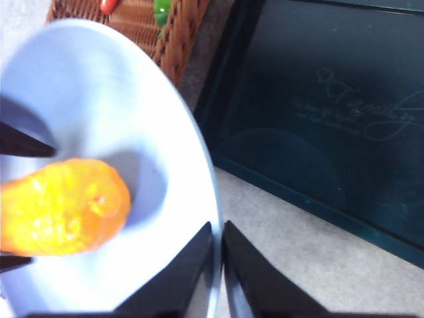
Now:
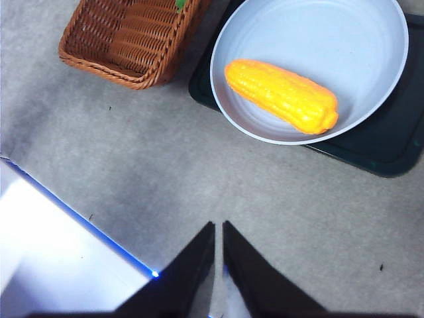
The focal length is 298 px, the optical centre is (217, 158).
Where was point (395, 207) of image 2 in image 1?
out of view
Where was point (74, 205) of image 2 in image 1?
hidden
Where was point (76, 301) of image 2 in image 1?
out of view
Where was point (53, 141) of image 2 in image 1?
hidden
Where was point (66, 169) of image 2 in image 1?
hidden
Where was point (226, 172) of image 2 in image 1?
hidden
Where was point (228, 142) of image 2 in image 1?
[247, 220]
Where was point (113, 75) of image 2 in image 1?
hidden
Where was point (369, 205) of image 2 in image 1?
out of view
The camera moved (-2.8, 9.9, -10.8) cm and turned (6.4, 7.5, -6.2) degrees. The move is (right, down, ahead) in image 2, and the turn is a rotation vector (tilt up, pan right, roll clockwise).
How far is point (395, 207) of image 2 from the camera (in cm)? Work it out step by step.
Same point in image 1: out of view, so can't triangulate
Estimated depth: about 27.0 cm
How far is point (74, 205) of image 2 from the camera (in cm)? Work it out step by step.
Same point in image 1: hidden, so can't triangulate
Estimated depth: about 42.4 cm
